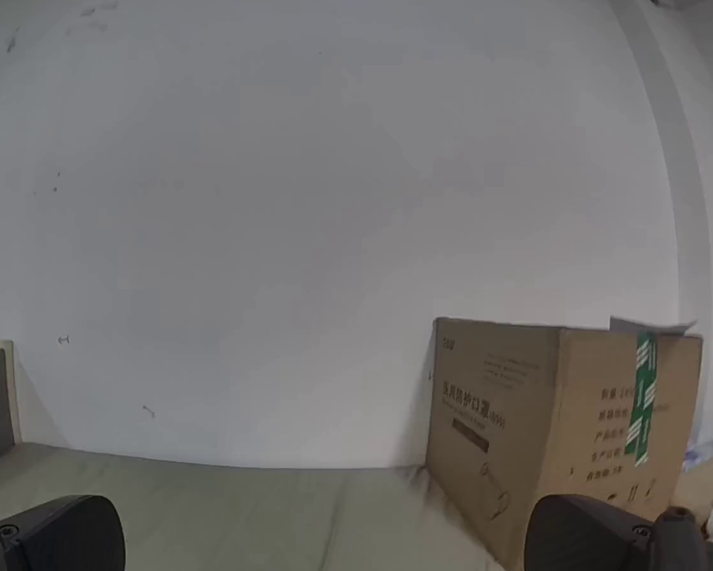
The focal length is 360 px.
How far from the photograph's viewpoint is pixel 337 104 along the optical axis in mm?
1167

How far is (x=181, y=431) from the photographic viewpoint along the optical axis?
0.992 m

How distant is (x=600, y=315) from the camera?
127.3 cm

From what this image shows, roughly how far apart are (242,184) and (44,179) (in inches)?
31.04

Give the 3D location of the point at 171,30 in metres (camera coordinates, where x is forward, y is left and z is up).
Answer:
(1.105, 0.700, 1.061)

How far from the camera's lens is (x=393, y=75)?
1208mm

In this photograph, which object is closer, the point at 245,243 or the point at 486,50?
the point at 245,243

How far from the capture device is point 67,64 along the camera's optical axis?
101.2cm

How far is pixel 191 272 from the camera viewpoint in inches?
41.29

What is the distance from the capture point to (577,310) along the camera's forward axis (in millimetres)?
1254

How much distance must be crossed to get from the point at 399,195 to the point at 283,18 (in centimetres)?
86.9

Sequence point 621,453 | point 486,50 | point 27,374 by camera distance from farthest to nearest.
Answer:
point 486,50 → point 27,374 → point 621,453

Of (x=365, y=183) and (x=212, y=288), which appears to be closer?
(x=212, y=288)

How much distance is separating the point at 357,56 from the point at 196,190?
2.521ft

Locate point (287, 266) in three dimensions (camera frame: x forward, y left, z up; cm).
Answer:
(109.9, 21.2, 6.1)

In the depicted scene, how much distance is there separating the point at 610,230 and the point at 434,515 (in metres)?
1.312

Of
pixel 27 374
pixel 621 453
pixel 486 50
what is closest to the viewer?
pixel 621 453

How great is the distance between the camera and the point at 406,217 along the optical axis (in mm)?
1169

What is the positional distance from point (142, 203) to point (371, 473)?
1.156 metres

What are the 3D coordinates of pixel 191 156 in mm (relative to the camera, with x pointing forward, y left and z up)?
(1075, 535, 444)

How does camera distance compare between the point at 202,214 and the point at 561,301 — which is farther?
the point at 561,301

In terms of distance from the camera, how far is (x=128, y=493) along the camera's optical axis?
2.329ft

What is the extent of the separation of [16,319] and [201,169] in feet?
2.897
